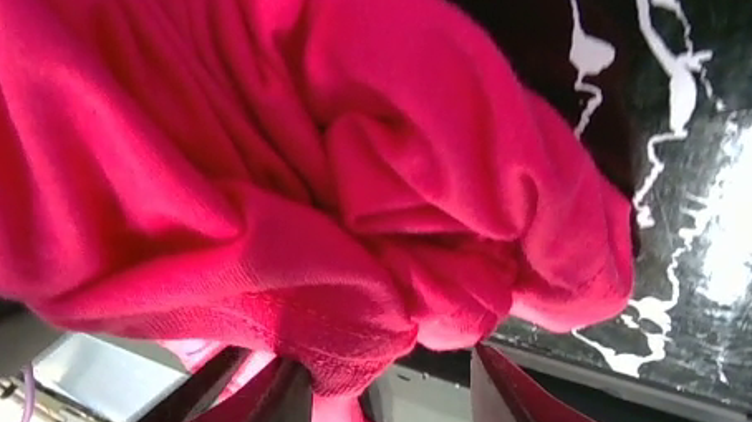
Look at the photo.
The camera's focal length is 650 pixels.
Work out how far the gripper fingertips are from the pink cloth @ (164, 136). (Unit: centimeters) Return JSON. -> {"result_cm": 7.3}
